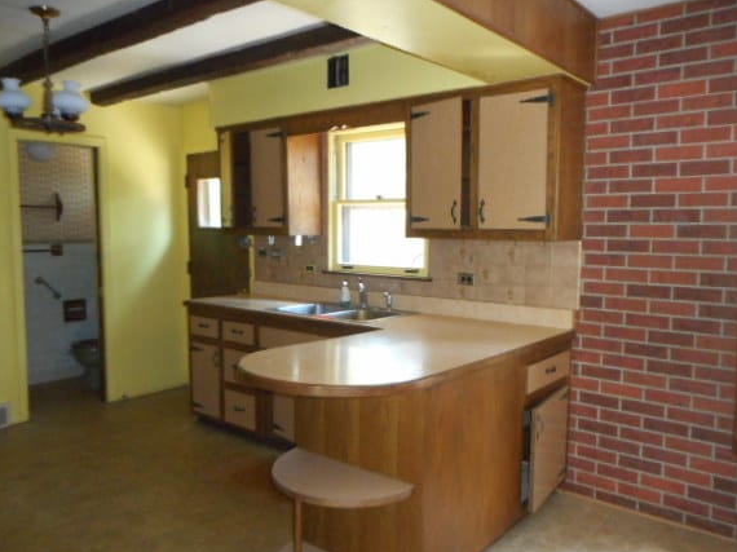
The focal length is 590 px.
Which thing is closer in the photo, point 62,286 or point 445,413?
point 445,413

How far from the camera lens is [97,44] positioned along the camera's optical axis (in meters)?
3.33

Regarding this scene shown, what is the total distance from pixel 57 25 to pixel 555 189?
9.37 feet

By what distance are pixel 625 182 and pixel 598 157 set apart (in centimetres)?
19

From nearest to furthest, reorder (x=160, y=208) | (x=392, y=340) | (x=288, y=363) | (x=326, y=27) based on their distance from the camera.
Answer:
(x=288, y=363) < (x=392, y=340) < (x=326, y=27) < (x=160, y=208)

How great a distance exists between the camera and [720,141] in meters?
2.66

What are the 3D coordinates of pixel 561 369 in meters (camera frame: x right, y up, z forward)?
(1.00, -0.48, 3.03)

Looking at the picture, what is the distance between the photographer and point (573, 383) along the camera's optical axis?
3130mm

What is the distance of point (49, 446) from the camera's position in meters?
3.92

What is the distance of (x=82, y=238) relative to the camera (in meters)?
5.66

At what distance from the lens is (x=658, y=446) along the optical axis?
9.43 feet

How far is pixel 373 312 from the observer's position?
3.74 meters

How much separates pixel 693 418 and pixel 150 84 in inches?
157

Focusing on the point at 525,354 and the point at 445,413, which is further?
the point at 525,354

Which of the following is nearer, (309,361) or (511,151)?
(309,361)

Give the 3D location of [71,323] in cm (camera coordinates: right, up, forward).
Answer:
(-289, -47, 573)

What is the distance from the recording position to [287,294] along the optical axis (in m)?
4.47

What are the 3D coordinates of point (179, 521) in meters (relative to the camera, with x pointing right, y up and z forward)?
(-0.93, -1.21, 2.88)

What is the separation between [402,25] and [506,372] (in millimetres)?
1471

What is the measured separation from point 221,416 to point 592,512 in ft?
7.98

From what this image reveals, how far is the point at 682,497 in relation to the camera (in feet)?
9.25

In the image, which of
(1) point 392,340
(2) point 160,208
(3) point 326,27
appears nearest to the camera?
(1) point 392,340

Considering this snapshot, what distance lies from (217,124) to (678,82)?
10.3 feet
